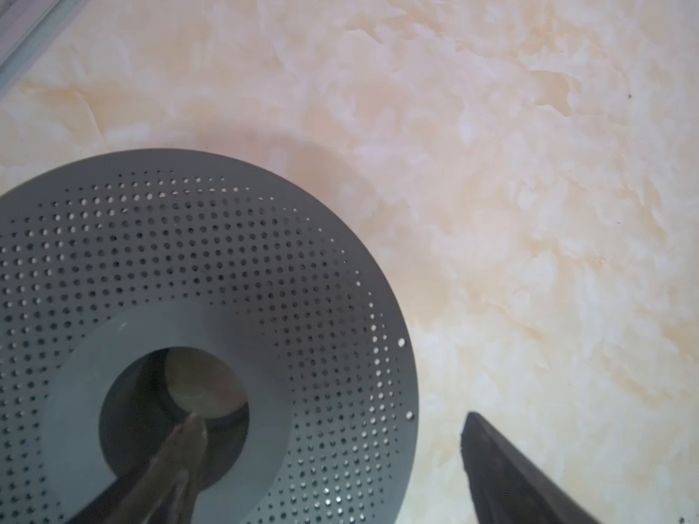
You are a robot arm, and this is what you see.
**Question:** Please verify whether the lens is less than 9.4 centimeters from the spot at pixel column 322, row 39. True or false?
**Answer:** false

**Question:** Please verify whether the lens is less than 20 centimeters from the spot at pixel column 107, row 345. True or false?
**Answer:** true

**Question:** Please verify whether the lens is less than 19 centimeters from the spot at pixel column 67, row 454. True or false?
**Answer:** true

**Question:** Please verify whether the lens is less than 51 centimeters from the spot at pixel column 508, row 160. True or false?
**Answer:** true

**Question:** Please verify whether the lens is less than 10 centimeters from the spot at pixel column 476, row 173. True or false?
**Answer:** false

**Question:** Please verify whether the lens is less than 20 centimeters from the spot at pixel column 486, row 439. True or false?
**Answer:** true

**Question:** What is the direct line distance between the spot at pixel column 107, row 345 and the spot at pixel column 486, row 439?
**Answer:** approx. 13.4 centimeters

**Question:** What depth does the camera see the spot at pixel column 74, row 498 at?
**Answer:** approx. 10.3 centimeters

